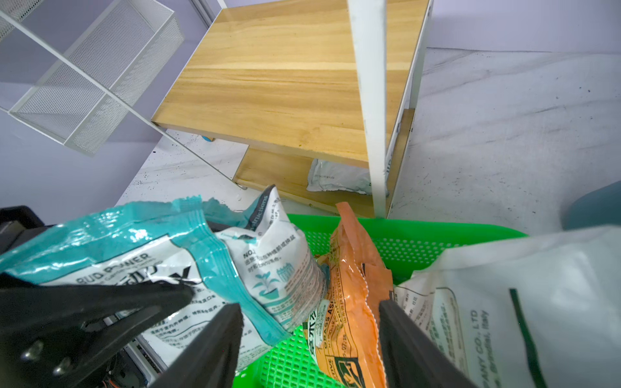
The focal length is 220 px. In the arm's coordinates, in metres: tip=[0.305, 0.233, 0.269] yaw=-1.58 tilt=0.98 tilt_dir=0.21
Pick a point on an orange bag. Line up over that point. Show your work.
Orange bag: at (353, 302)
Where the gripper would land: (344, 313)
Offset right in the image ≈ 0.008 m
Offset up in the image ≈ 0.008 m
Image right, in the arm's axes = (cos(yaw), sin(yaw)) = (cos(-1.58), sin(-1.58)) = (-0.009, -1.000)
Image up, in the arm's axes = (-sin(yaw), cos(yaw)) = (1.000, -0.009)
Move = offset right × image right + offset up × image up = 0.008 × (-0.009, -1.000) + 0.008 × (1.000, -0.009) = (0.008, -0.008) m
New position = tip + move = (0.305, 0.233) + (0.008, -0.008) = (0.313, 0.225) m
Length of the move = √(0.008² + (-0.008)²) = 0.011 m
Lined up already (within 0.02 m)? 0.011 < 0.02, so yes
